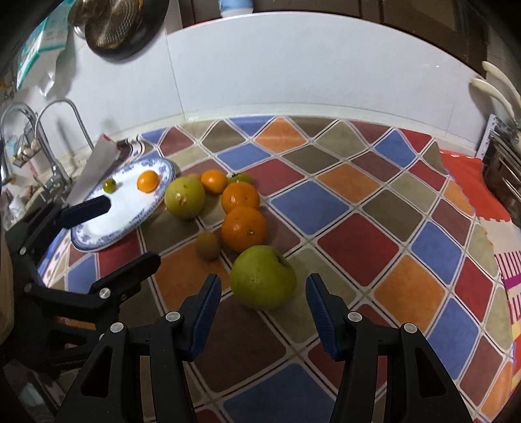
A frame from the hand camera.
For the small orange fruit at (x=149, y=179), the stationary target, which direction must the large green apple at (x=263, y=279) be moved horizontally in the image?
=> left
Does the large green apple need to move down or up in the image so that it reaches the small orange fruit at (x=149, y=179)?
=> up
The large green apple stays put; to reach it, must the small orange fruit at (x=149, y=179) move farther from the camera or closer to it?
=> closer
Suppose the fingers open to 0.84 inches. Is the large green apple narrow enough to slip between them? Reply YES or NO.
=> NO
